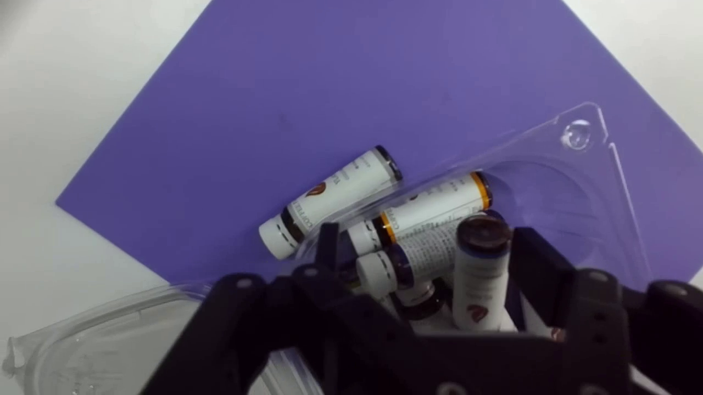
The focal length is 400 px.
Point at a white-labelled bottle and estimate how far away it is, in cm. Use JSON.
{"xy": [369, 176], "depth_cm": 20.4}
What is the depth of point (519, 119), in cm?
23.1
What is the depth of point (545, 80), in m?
0.229
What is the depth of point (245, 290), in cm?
10.9
